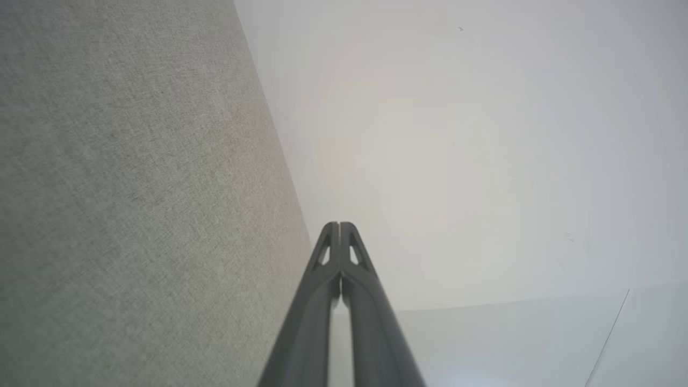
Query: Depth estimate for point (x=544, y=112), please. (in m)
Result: roughly 0.464 meters
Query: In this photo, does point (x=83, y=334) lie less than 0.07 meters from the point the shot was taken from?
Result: no
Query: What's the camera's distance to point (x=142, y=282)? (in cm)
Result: roughly 14.7 centimeters
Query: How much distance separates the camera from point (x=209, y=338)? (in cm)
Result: roughly 18.9 centimeters
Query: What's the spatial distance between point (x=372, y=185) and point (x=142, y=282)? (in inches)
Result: roughly 20.7 inches
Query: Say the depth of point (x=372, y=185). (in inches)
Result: roughly 25.1 inches
